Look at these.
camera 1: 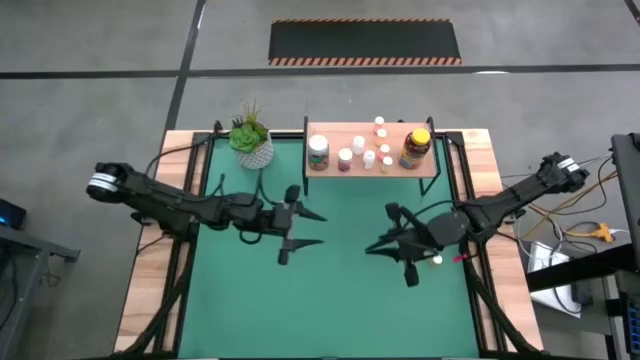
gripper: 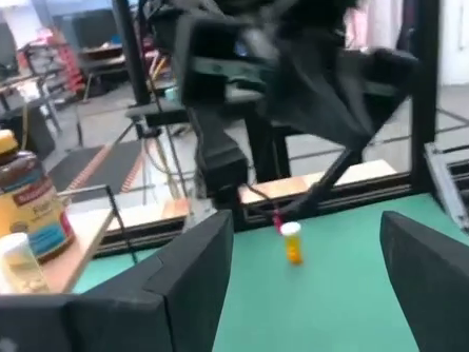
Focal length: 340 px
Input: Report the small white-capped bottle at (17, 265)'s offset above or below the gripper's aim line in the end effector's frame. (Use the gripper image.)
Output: down: 0.124 m
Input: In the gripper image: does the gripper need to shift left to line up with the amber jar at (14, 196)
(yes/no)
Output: yes
